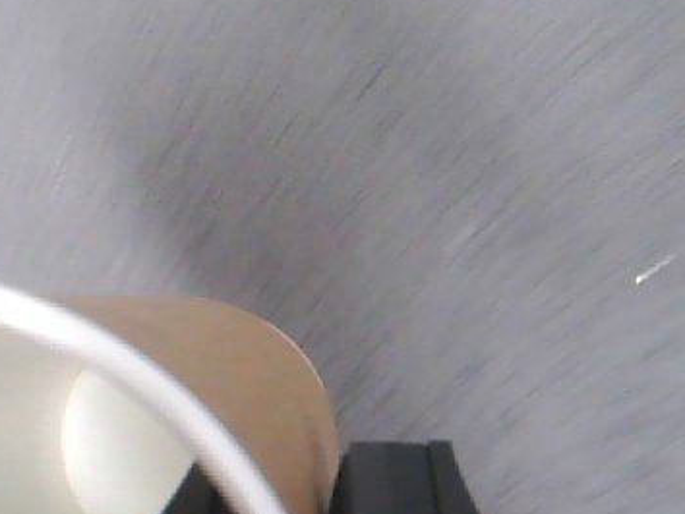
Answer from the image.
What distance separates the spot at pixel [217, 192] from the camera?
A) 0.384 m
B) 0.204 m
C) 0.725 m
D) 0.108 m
A
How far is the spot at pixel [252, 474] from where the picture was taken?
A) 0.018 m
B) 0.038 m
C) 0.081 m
C
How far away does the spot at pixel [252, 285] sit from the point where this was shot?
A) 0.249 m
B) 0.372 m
B
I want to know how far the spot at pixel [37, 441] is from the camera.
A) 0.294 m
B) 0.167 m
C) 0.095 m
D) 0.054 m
B
